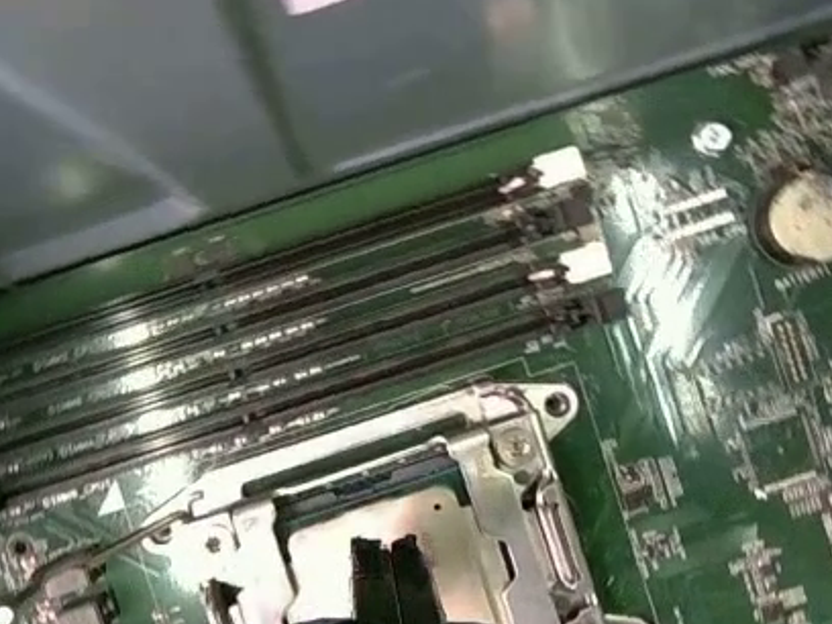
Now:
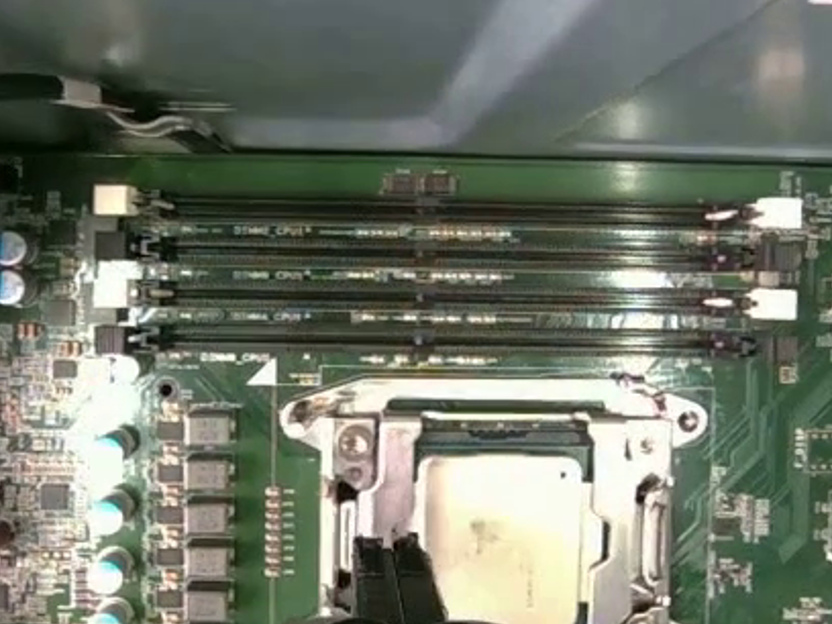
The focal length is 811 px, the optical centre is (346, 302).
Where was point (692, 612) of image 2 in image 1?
[633, 600]
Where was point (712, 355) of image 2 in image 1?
[555, 331]
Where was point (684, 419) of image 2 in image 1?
[551, 404]
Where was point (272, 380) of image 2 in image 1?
[121, 503]
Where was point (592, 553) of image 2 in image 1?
[498, 576]
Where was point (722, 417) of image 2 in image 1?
[596, 387]
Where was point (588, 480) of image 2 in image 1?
[466, 503]
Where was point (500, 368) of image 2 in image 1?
[343, 415]
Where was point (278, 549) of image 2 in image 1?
out of view
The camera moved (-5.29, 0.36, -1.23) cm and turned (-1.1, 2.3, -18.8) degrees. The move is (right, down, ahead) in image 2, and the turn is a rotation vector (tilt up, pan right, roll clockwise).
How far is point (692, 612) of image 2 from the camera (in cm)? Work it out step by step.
In image 1: (633, 600)
Lens distortion: small
Corrected for the turn = (633, 600) rotated by (1.1, -2.3, 18.8) degrees = (489, 649)
Parallax in x = 489 - 692 = -203 px
Pixels from centre = 489 - 346 = 143 px
Depth = (focal length * move right - pixels from centre * move ahead) / parallax = (811 * (-5.29) - 143 * (-1.23)) / (-203) = (-4290.19 - (-175.89)) / (-203) = -4114.3 / (-203) = 20.3 cm
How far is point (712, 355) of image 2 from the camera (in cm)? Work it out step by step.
In image 1: (555, 331)
Lens distortion: small
Corrected for the turn = (555, 331) rotated by (1.1, -2.3, 18.8) degrees = (503, 375)
Parallax in x = 503 - 712 = -209 px
Pixels from centre = 503 - 346 = 157 px
Depth = (focal length * move right - pixels from centre * move ahead) / parallax = (811 * (-5.29) - 157 * (-1.23)) / (-209) = (-4290.19 - (-193.11)) / (-209) = -4097.08 / (-209) = 19.6 cm
